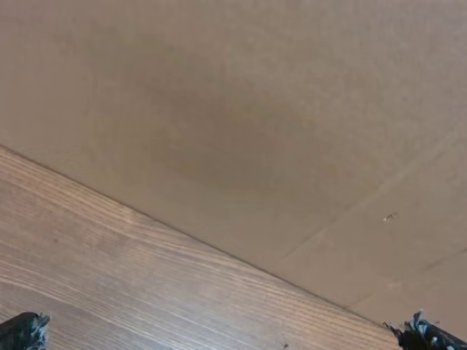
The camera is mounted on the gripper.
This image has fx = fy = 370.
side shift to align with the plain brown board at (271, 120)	Right 4.2 cm.
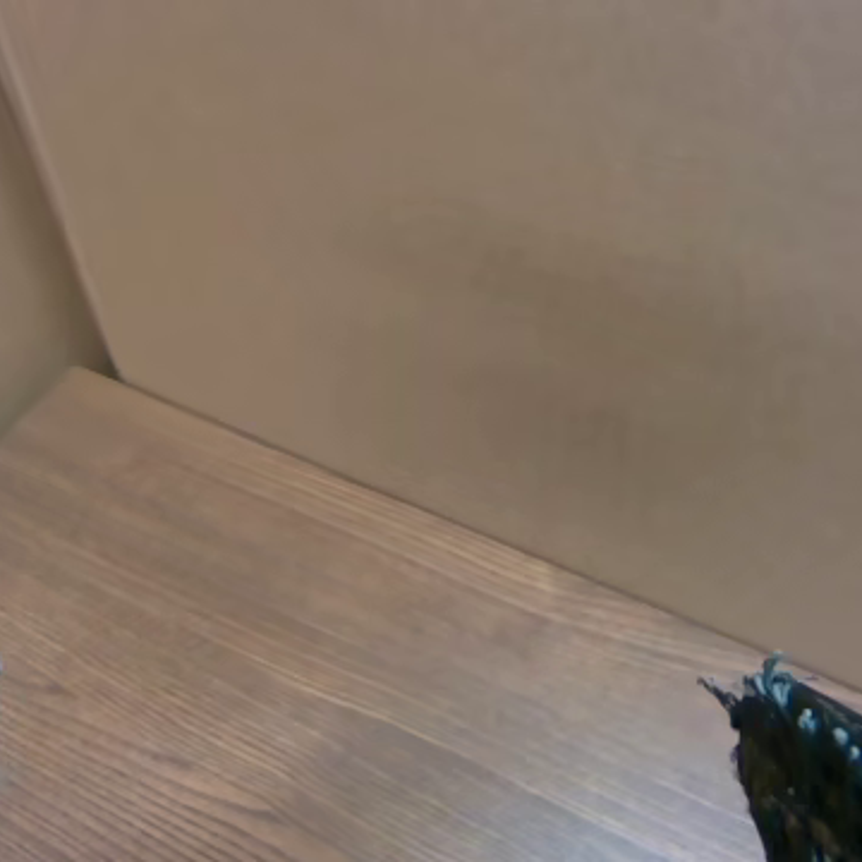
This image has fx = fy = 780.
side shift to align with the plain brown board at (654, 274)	Right 14.0 cm.
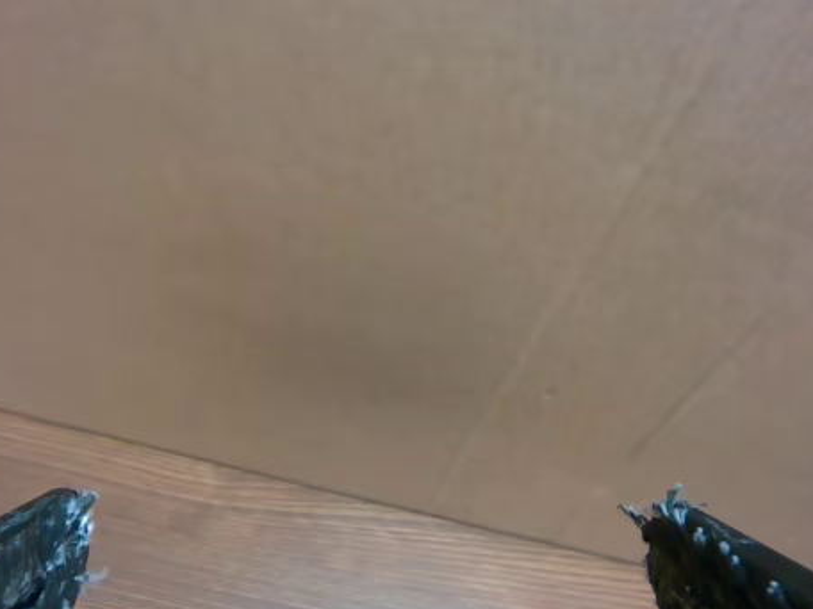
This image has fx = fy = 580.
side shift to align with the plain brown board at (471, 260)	Right 6.5 cm.
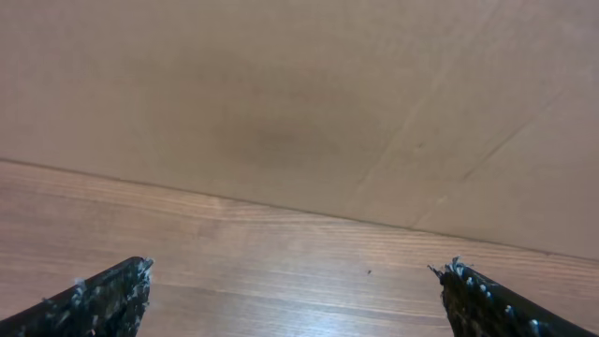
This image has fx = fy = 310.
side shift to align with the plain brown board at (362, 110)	Right 7.5 cm.
